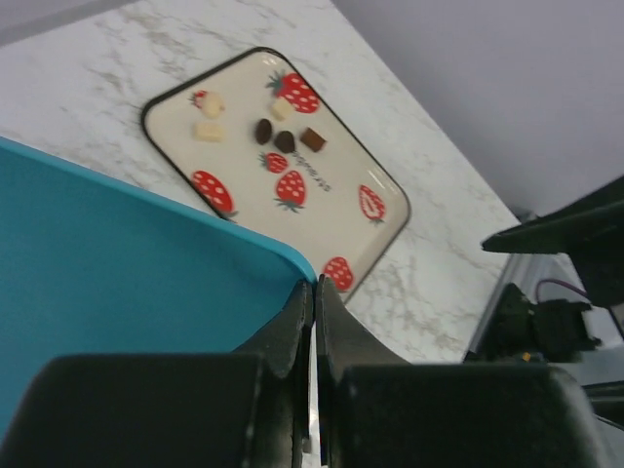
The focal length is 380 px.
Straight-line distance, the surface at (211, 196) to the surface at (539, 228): 37 centimetres.
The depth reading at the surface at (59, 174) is 15 centimetres.
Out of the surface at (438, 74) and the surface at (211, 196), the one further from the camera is the surface at (438, 74).
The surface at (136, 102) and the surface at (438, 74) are 55 centimetres apart.
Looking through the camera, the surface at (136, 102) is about 47 centimetres away.
